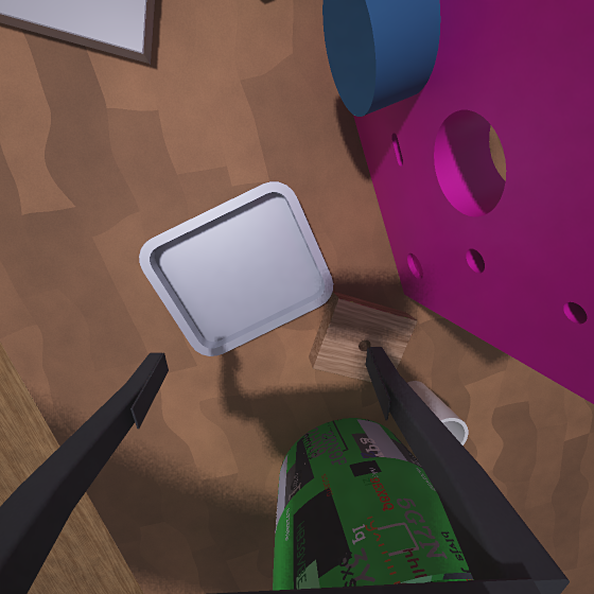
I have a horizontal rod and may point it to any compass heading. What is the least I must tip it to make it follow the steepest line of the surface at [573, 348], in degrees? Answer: 90
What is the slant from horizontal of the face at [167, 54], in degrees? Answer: 0
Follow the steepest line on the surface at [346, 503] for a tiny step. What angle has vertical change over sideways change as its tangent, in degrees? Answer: 84
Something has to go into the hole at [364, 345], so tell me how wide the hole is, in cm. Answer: 1
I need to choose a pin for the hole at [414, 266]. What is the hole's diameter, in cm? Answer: 2
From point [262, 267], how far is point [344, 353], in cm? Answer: 8
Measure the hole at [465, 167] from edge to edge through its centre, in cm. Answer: 4
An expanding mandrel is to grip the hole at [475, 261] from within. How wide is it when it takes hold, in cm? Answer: 1
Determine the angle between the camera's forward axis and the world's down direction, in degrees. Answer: 18
